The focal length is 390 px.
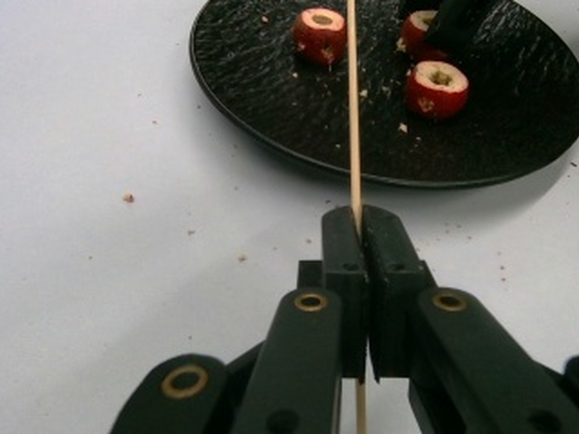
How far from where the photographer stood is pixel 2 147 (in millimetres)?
185

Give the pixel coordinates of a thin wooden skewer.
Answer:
[351, 109]

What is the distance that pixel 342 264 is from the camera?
80 mm

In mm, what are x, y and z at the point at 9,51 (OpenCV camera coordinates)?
(-155, -92, 228)

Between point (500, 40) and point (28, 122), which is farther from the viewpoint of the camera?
point (500, 40)

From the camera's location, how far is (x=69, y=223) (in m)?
0.161

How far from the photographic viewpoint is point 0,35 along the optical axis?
0.778ft

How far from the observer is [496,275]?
150mm

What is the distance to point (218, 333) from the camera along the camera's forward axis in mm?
136

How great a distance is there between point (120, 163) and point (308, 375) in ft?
0.510

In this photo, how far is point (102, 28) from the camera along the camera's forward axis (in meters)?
0.245

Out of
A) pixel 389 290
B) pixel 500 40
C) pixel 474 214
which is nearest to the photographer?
pixel 389 290

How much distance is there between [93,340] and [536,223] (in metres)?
0.181

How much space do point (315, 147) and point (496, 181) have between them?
73 millimetres

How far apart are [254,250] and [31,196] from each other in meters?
0.096

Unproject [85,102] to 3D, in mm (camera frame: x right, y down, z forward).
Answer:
(-102, -58, 205)

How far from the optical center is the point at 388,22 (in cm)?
24.4

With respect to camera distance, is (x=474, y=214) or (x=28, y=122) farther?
(x=28, y=122)
